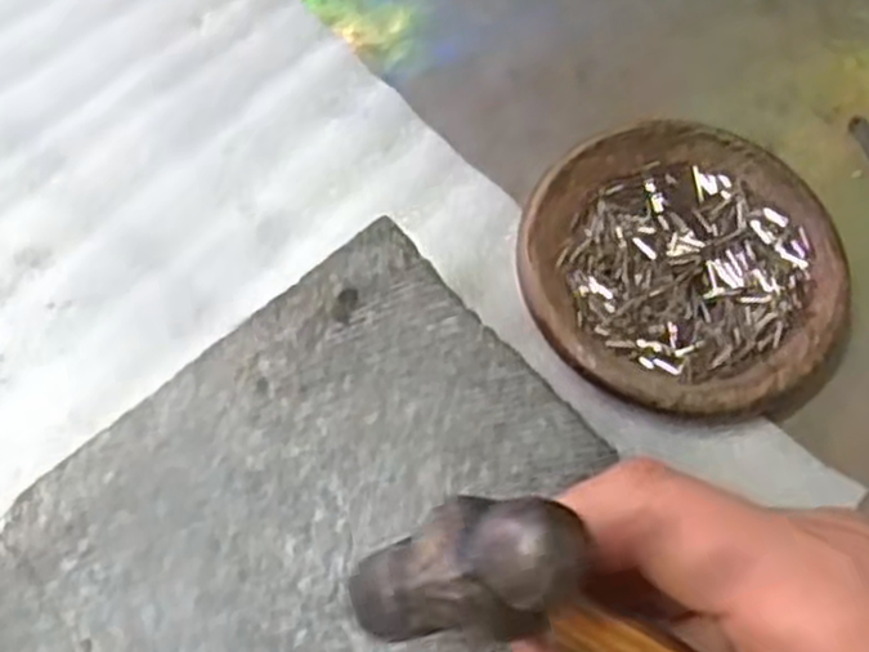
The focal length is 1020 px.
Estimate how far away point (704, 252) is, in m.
0.35
